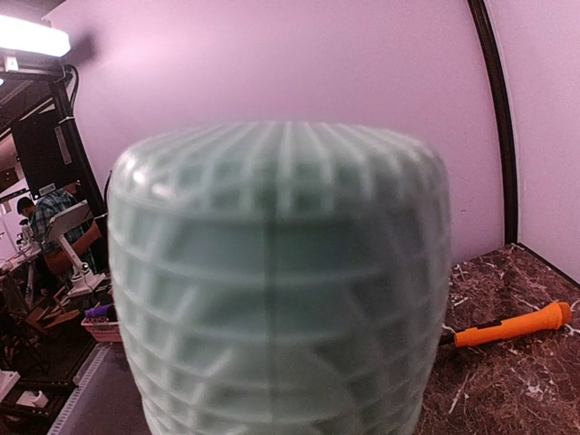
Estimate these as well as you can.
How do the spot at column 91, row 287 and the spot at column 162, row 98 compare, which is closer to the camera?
The spot at column 162, row 98
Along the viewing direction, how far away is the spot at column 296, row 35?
About 56.8 cm
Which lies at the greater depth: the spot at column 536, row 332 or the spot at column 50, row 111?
The spot at column 50, row 111
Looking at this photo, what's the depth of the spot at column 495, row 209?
About 69.3 cm
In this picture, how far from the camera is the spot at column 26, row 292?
About 262.5 cm
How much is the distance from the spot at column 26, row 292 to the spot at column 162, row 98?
About 348.3 cm
